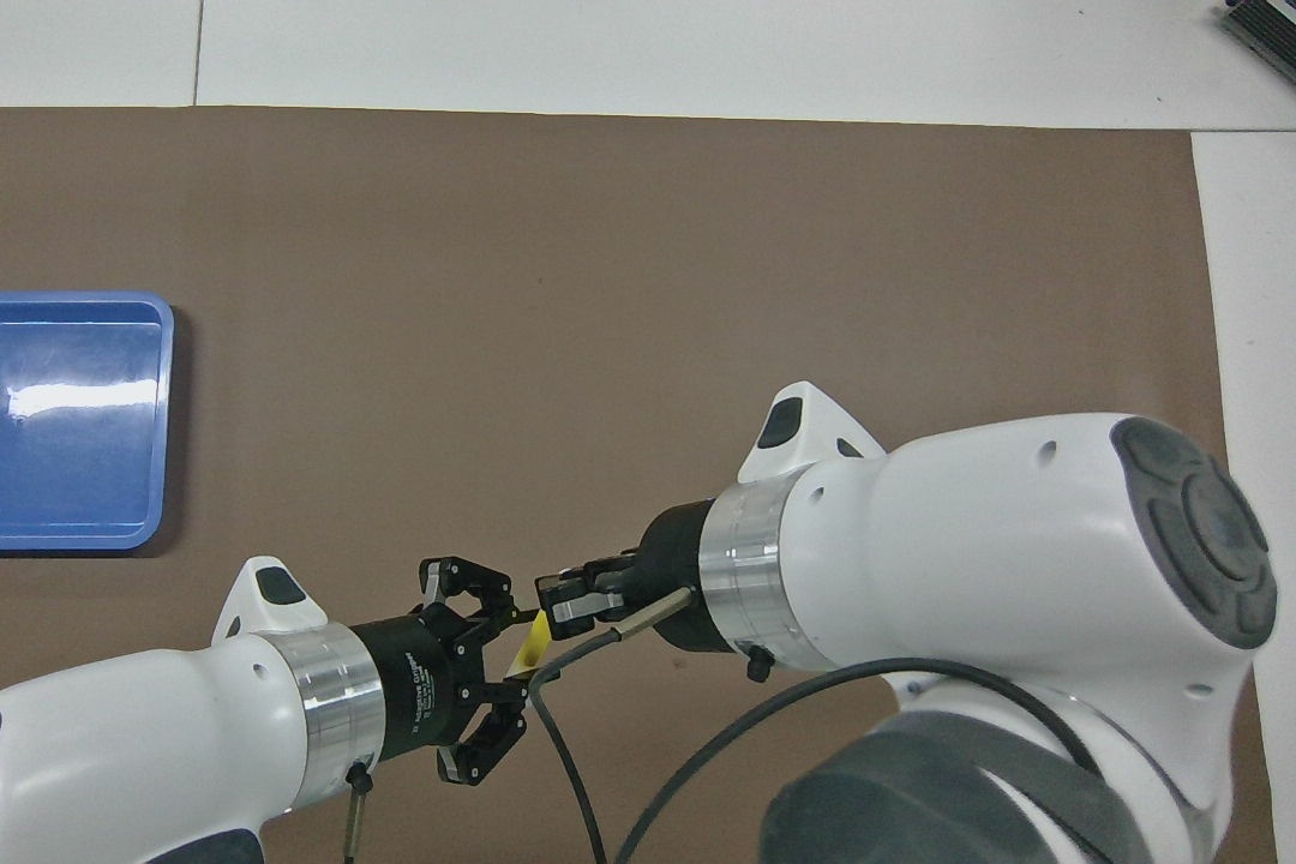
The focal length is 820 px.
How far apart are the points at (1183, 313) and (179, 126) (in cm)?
113.6
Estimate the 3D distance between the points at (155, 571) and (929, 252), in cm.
90.8
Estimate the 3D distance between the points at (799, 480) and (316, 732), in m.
0.247
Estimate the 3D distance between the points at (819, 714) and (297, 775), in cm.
63.0
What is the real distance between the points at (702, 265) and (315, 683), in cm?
67.4
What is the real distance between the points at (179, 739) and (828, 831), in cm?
25.0
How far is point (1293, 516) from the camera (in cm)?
88.0
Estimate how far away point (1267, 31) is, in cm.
93.6
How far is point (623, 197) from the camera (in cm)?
92.8
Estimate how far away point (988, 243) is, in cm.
92.4
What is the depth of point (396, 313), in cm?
89.9
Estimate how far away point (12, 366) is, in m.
0.884
